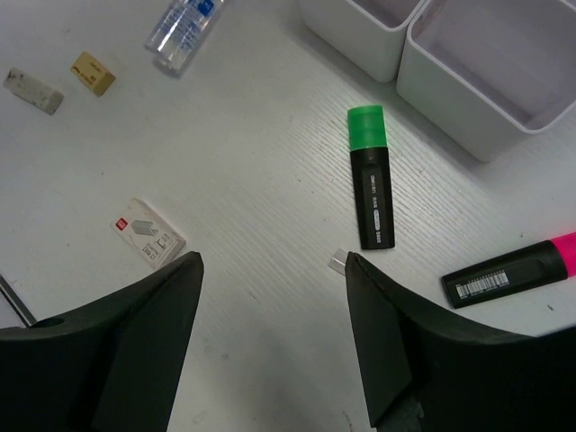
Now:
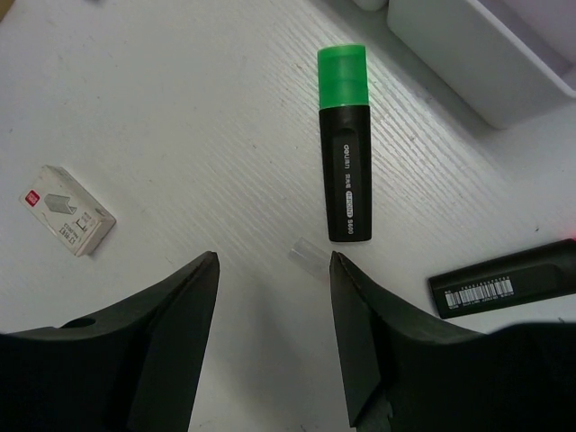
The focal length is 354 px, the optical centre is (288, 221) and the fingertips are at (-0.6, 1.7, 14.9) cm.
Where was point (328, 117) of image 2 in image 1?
[358, 156]
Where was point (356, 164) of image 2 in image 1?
[380, 189]
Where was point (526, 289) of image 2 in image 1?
[518, 279]
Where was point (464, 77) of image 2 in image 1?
[456, 126]
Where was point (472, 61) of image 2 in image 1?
[460, 114]
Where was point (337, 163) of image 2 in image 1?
[366, 189]
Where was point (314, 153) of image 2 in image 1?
[347, 184]
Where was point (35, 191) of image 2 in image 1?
[124, 218]
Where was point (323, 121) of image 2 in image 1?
[353, 159]
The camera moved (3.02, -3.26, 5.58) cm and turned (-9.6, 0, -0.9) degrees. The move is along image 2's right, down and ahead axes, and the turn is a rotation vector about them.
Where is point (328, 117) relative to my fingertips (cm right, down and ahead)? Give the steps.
Same point in image 1: (358, 156)
Lens distortion: small
Corrected for the turn = (358, 156) rotated by (9.6, 0, 0.9) degrees = (363, 93)
Parallax in x = 363 - 328 = 35 px
Pixels from centre = 363 - 288 = 75 px
Depth = (focal length * move right - pixels from centre * move ahead) / parallax = (354 * 3.02 - 75 * 5.58) / 35 = (1069.08 - 418.5) / 35 = 650.58 / 35 = 18.6 cm
Right of the camera = (x - centre x) * depth / focal length = (328 - 288) * 18.6 / 354 = 2.1 cm
Down from the camera = (y - centre y) * depth / focal length = (117 - 221) * 18.6 / 354 = -5.5 cm
From the fingertips = (right, down, depth) - fingertips = (2.1, -5.5, 18.6) - (-0.6, 1.7, 14.9) = (2.7, -7.2, 3.7) cm
Between the fingers? no
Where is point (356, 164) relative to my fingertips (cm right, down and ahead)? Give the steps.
Same point in image 1: (380, 189)
Lens distortion: small
Corrected for the turn = (380, 189) rotated by (9.6, 0, 0.9) degrees = (384, 129)
Parallax in y = 129 - 164 = -35 px
Pixels from centre = 129 - 221 = -92 px
Depth = (focal length * move down - pixels from centre * move ahead) / parallax = (354 * (-3.26) - (-92) * 5.58) / (-35) = (-1154.04 - (-513.36)) / (-35) = -640.68 / (-35) = 18.3 cm
Right of the camera = (x - centre x) * depth / focal length = (356 - 288) * 18.3 / 354 = 3.5 cm
Down from the camera = (y - centre y) * depth / focal length = (164 - 221) * 18.3 / 354 = -2.9 cm
From the fingertips = (right, down, depth) - fingertips = (3.5, -2.9, 18.3) - (-0.6, 1.7, 14.9) = (4.1, -4.6, 3.4) cm
Between the fingers? no
